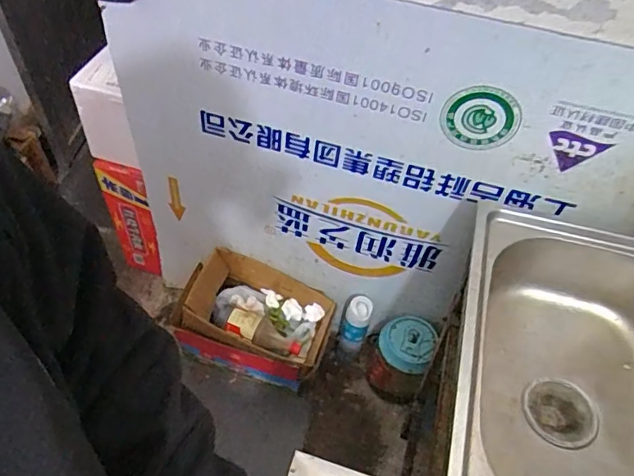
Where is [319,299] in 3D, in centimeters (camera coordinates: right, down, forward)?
(0.5, 16.3, 136.9)

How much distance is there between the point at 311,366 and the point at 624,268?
697 millimetres

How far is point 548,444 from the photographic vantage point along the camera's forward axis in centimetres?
80.8

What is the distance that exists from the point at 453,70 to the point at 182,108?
0.534m

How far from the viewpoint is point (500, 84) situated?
80.0 centimetres

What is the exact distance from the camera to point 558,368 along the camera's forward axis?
875 mm

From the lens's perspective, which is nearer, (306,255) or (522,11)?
(522,11)

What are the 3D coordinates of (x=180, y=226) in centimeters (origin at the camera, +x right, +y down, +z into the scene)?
(-36.9, -3.0, 135.8)

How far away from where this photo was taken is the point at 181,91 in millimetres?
995

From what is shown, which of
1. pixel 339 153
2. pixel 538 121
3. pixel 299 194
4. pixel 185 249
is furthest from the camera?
pixel 185 249

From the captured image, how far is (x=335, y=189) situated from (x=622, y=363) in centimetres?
59.0

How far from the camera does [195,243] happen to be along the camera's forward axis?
4.561 feet

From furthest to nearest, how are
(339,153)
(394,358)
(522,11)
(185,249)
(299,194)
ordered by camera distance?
(185,249) > (394,358) > (299,194) > (339,153) > (522,11)

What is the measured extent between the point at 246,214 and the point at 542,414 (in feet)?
2.423

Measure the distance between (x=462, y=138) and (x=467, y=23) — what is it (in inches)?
7.91

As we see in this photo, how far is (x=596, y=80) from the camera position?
2.499 feet

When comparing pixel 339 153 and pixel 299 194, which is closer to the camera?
pixel 339 153

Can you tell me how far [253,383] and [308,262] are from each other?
17.21 inches

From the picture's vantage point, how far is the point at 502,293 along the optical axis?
915mm

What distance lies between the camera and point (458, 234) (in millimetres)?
1075

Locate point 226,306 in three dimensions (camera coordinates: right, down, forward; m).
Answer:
(-0.237, 0.180, 1.325)

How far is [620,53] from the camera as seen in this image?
0.737 meters

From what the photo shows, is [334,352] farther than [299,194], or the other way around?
[334,352]
